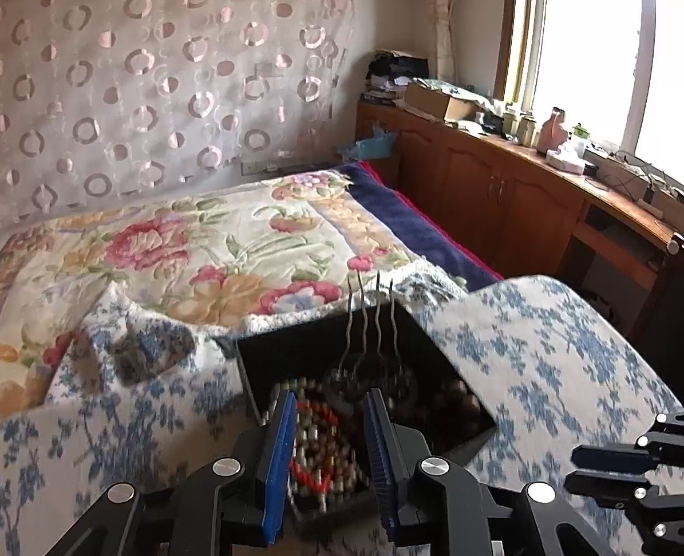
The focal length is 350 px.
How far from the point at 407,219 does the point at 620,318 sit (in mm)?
1140

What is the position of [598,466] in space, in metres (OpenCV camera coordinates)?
(0.161, 0.110, 0.151)

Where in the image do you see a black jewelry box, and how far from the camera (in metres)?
[275, 358], 0.235 metres

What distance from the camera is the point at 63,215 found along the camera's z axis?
1.467 m

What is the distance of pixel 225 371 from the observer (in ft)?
0.859

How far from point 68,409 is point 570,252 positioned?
59.23 inches

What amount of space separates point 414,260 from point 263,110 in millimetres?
1392

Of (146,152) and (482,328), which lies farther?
(146,152)

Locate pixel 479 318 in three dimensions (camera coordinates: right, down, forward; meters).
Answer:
(0.141, 0.039, 0.341)

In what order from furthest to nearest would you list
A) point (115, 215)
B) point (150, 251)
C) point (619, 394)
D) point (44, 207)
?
point (44, 207) > point (115, 215) > point (150, 251) > point (619, 394)

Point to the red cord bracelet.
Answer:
(315,438)

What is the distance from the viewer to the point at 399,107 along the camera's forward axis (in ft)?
5.949

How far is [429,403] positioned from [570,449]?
14.2cm

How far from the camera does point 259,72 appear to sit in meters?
1.655

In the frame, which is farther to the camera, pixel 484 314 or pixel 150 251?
pixel 150 251

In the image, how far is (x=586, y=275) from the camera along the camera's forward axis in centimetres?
141.3

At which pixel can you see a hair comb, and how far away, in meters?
(372, 324), 0.255 meters

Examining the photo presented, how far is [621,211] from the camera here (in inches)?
35.61

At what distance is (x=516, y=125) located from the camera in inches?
59.00

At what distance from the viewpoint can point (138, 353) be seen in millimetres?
517

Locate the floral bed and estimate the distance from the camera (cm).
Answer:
(194, 261), 86.8 cm
